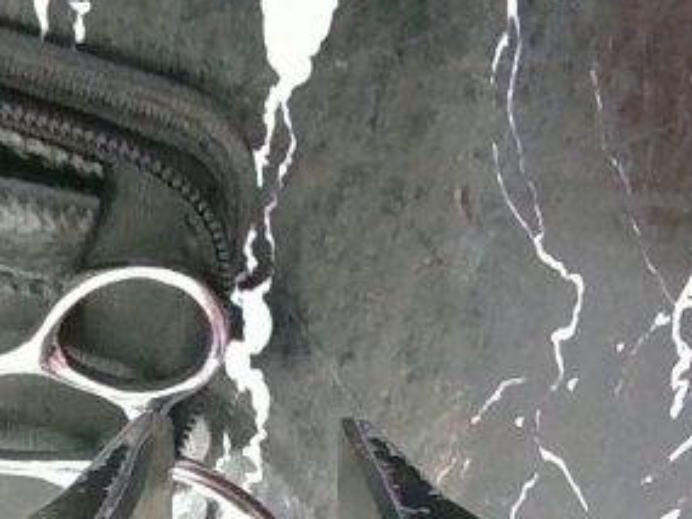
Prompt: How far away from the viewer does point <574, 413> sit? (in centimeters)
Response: The distance between the lens and point <574, 413> is 17.8 cm.

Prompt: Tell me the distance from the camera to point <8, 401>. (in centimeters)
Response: By my estimate, point <8, 401> is 15.2 cm from the camera.

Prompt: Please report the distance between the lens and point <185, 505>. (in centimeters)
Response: Point <185, 505> lies at roughly 17.0 cm from the camera.

